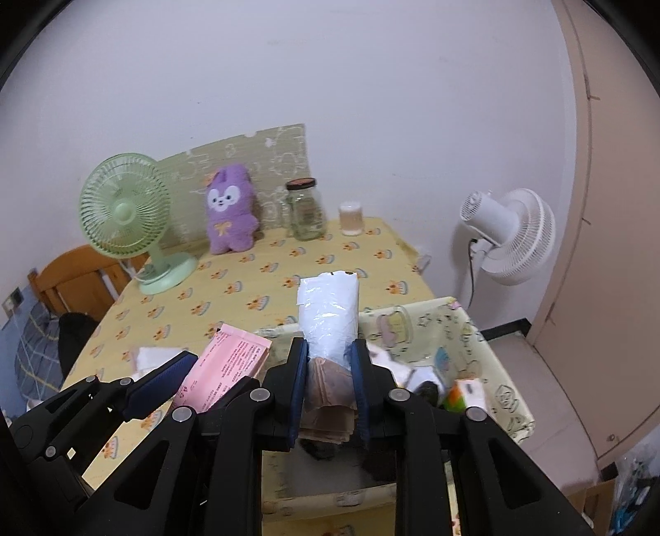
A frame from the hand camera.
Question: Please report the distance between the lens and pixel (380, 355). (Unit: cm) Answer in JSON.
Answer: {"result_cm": 19.4}

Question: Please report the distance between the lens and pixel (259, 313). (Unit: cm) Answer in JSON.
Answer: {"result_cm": 39.7}

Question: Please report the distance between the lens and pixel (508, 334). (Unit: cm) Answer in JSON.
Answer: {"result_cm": 112.5}

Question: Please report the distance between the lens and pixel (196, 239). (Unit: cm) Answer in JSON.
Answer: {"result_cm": 68.9}

